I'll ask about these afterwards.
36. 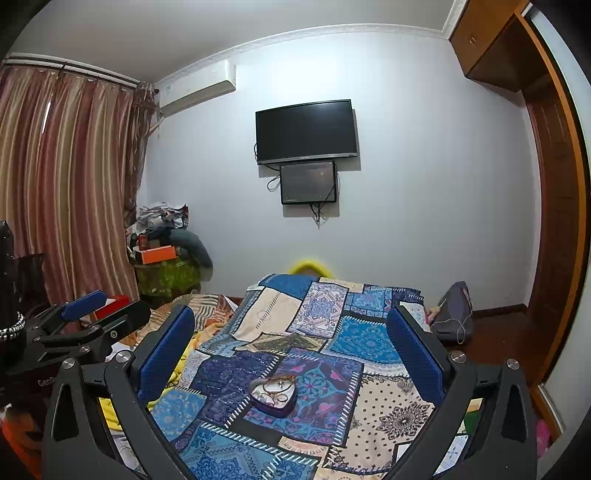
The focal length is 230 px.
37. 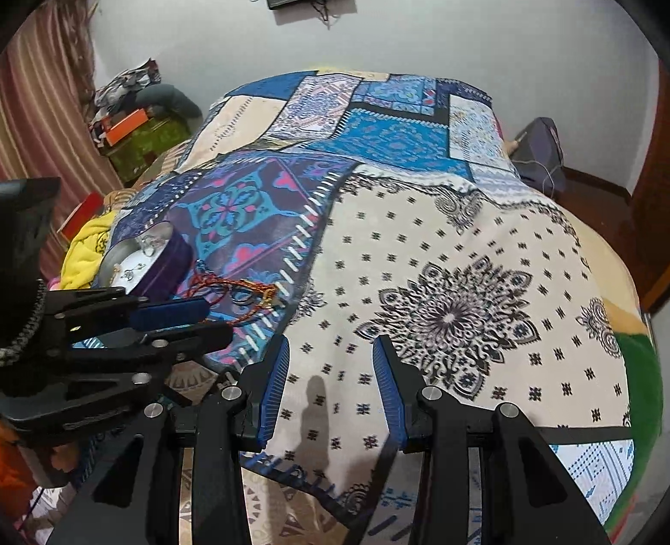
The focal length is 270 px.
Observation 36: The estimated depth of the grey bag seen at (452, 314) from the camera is 4.0 feet.
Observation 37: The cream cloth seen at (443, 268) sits 0.6 feet from the camera.
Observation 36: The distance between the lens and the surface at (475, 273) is 4.4 feet.
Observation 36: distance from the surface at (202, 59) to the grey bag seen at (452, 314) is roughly 10.3 feet
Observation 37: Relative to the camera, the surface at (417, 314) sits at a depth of 0.5 feet.
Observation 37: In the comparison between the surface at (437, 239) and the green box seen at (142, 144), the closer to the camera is the surface at (437, 239).
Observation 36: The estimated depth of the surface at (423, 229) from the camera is 4.7 feet.
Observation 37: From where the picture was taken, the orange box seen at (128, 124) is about 3.3 feet away.
